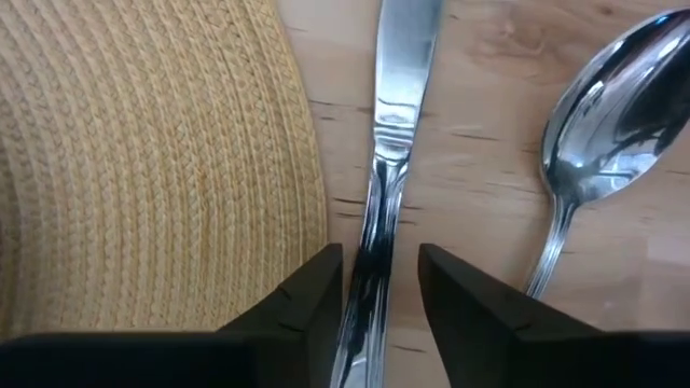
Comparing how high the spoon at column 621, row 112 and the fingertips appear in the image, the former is higher.
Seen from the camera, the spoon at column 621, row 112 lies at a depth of 102 mm.
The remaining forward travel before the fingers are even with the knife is 30 mm.
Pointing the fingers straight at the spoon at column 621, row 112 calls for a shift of 71 mm right and 43 mm up.
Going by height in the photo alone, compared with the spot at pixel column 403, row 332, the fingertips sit higher.
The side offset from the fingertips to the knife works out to 10 mm right.
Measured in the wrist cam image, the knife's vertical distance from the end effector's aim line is 71 mm up.
